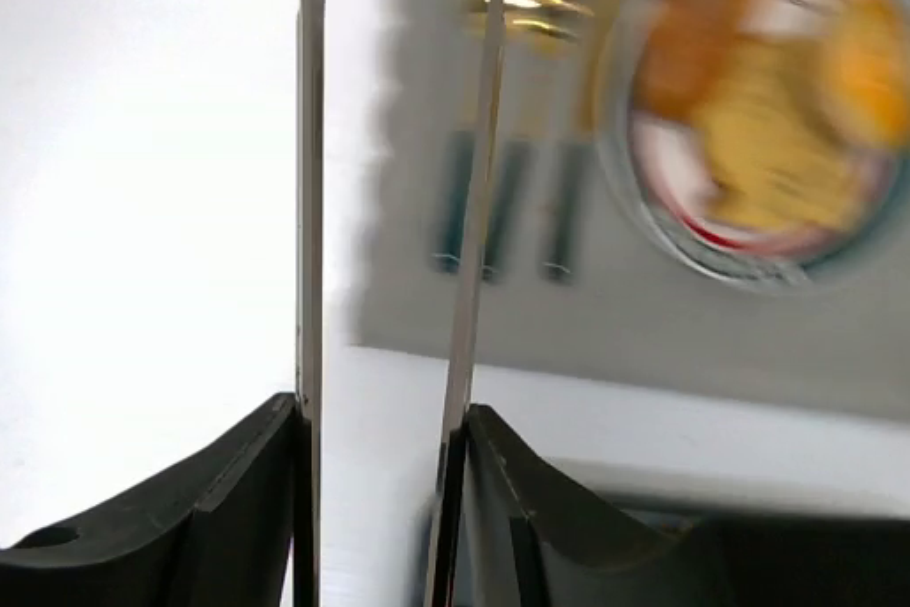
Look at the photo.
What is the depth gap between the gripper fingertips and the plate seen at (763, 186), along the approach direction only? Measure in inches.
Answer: 9 in
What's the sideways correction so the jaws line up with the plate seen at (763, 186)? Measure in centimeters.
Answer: right by 21 cm
